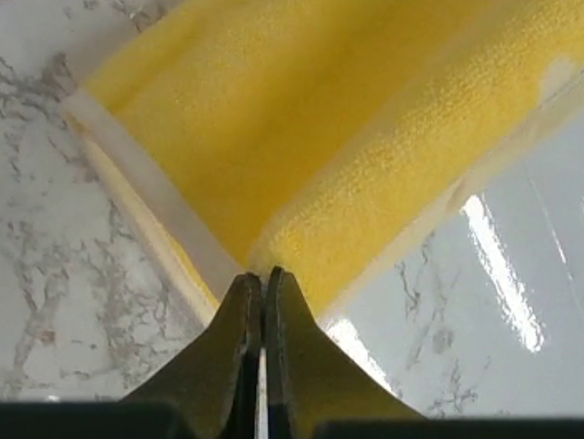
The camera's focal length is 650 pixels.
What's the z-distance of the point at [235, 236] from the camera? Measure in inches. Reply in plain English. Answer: The camera is 6.5 inches from the point at [235, 236].
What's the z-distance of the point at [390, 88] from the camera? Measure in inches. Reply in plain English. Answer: The camera is 7.2 inches from the point at [390, 88].
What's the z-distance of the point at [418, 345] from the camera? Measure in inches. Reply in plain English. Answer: The camera is 11.8 inches from the point at [418, 345].
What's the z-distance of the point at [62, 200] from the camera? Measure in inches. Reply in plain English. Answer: The camera is 7.9 inches from the point at [62, 200].
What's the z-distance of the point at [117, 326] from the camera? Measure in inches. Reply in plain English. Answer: The camera is 8.7 inches from the point at [117, 326].
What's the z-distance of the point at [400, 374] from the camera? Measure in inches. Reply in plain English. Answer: The camera is 11.7 inches from the point at [400, 374].
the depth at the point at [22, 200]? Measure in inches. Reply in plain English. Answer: Approximately 7.7 inches.
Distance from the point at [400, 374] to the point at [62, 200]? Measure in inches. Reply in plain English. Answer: Estimated: 6.8 inches.
